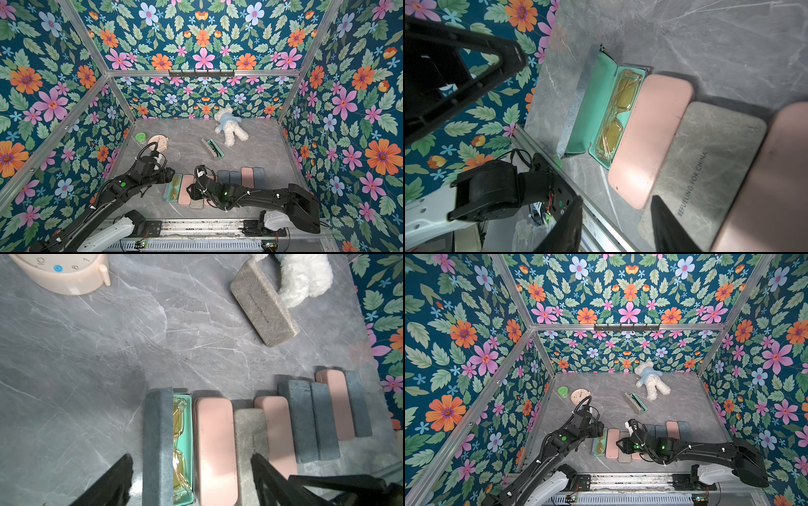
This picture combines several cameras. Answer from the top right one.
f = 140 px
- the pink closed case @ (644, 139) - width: 0.063 meters
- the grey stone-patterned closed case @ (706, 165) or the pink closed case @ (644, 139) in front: The grey stone-patterned closed case
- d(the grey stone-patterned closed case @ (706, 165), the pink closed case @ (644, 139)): 0.069 meters
